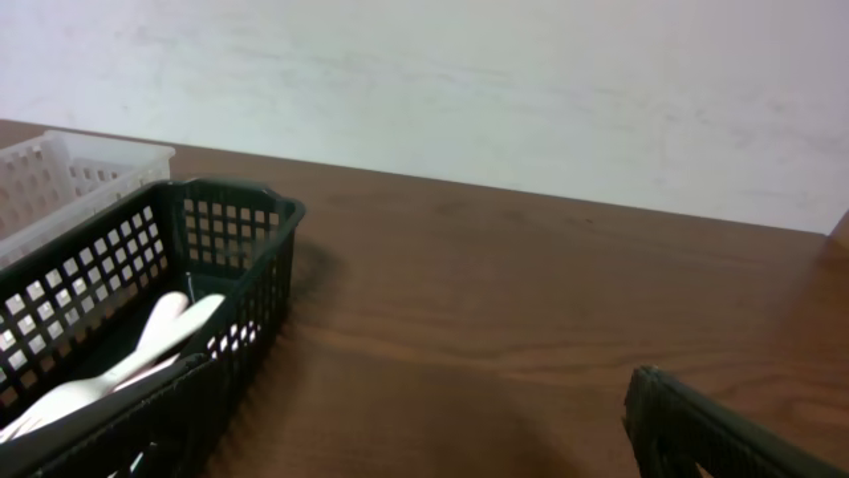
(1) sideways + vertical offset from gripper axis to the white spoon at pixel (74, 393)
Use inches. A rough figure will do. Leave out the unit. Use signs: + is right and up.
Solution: [-8, -4]
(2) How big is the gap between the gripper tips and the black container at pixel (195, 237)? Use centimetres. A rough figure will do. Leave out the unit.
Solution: 34
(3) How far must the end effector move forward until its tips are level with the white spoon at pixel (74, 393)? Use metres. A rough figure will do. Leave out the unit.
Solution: 0.11
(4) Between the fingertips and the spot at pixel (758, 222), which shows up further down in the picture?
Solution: the fingertips
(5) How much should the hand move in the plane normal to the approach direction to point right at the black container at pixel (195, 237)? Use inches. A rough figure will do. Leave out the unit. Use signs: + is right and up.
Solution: [-8, -3]
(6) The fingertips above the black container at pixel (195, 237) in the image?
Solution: no
